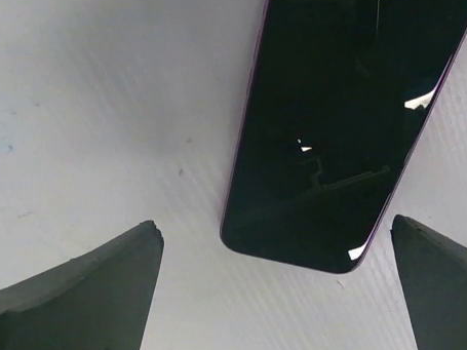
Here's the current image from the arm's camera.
[request] If we only count the gripper's forward direction, how far is the phone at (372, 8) from the fingertips?
[reply] approx. 2.2 inches
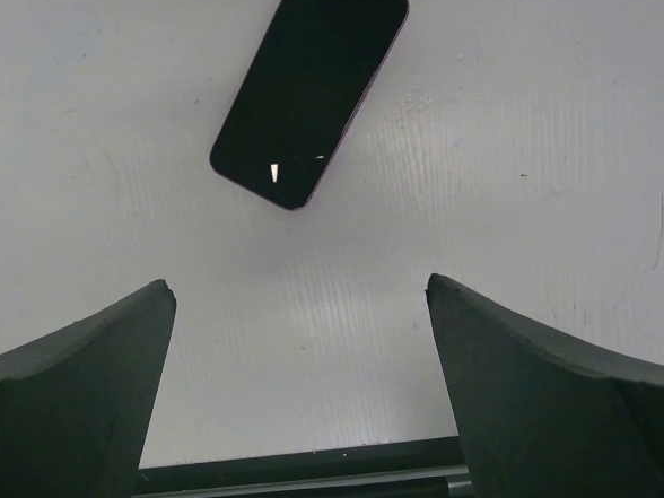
[request] If we only count the gripper's forward direction, how far is the phone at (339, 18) from the fingertips?
[reply] approx. 7.2 inches
